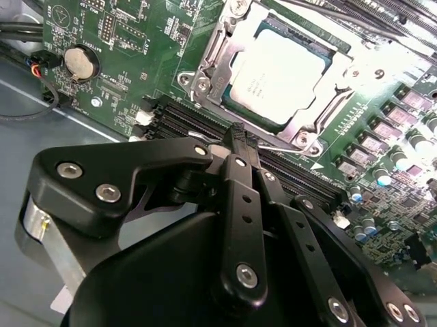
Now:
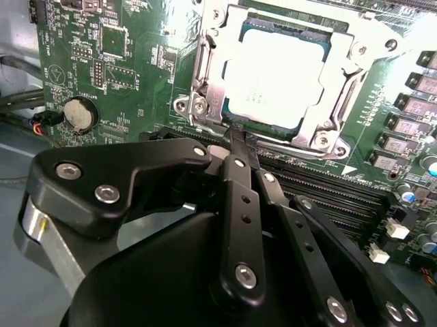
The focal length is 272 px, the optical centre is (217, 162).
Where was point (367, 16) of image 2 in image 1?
[368, 45]
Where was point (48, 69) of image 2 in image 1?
[52, 8]
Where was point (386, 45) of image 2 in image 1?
[376, 73]
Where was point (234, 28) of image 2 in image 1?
[253, 23]
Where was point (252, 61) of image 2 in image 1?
[261, 58]
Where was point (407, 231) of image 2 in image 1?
[349, 223]
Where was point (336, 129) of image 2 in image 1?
[316, 132]
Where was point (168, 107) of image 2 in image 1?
[171, 78]
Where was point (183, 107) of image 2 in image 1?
[186, 81]
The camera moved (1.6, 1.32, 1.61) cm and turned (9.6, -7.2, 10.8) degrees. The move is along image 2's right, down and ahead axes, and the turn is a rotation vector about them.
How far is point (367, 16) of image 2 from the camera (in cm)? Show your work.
Match in image 1: (368, 45)
Lens distortion: small
Corrected for the turn = (368, 45) rotated by (-9.6, 7.2, -10.8) degrees = (383, 60)
Shift in y = 60 - 16 = 44 px
Pixels from centre = 60 - 162 = -102 px
Depth = (focal length * move down - pixels from centre * move ahead) / shift = (272 * 1.32 - (-102) * 1.61) / 44 = (359.04 - (-164.22)) / 44 = 523.26 / 44 = 11.9 cm
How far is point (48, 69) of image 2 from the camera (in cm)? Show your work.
Match in image 1: (52, 8)
Lens distortion: small
Corrected for the turn = (52, 8) rotated by (-9.6, 7.2, -10.8) degrees = (86, 97)
Shift in x = 86 - 48 = 38 px
Pixels from centre = 86 - 217 = -131 px
Depth = (focal length * move right - pixels from centre * move ahead) / shift = (272 * 1.6 - (-131) * 1.61) / 38 = (435.2 - (-210.91)) / 38 = 646.11 / 38 = 17.0 cm
